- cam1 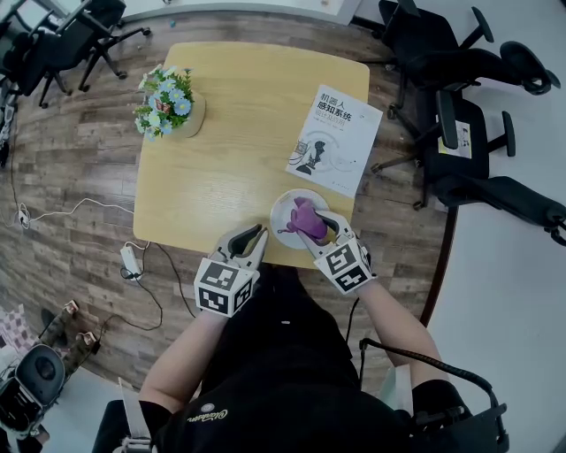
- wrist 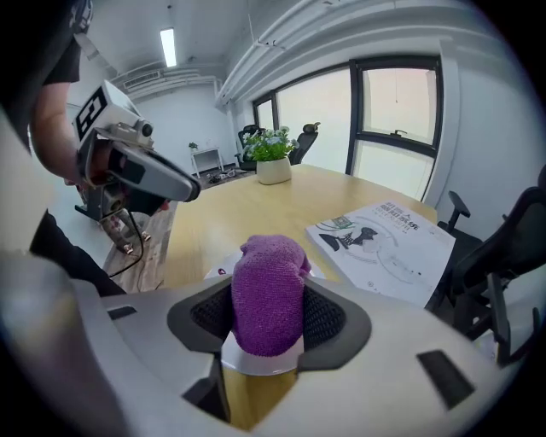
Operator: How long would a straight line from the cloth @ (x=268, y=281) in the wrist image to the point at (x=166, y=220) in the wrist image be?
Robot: ~93.3 inches
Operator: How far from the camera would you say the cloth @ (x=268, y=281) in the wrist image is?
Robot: The cloth @ (x=268, y=281) in the wrist image sits about 2.7 inches away.
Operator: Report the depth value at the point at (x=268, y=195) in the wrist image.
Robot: 14.5 inches, roughly.
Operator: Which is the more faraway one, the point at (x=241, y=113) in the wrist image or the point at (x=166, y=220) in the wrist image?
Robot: The point at (x=241, y=113) in the wrist image, I'd say.
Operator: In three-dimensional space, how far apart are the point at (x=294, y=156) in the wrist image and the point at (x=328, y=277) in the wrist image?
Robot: The distance is about 71.5 inches.
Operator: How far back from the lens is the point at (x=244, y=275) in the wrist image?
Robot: Its depth is about 2.9 inches.
